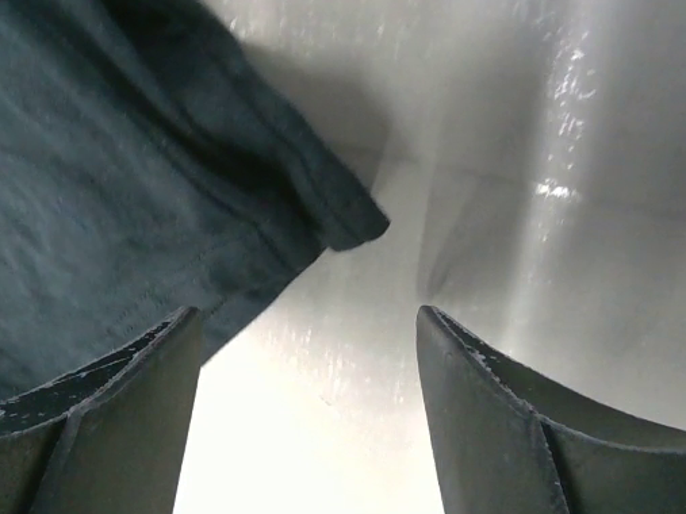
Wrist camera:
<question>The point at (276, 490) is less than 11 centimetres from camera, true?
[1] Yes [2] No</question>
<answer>[2] No</answer>
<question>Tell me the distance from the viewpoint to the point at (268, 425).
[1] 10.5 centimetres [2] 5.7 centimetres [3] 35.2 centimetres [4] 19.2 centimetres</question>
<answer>[4] 19.2 centimetres</answer>
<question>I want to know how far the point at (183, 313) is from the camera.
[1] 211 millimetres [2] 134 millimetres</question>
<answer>[2] 134 millimetres</answer>
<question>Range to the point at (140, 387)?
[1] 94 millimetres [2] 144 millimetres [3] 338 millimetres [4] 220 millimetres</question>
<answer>[1] 94 millimetres</answer>
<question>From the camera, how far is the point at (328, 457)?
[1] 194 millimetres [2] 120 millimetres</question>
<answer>[1] 194 millimetres</answer>
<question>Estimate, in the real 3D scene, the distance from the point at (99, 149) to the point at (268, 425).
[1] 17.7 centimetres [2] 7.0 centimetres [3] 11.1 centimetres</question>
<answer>[3] 11.1 centimetres</answer>
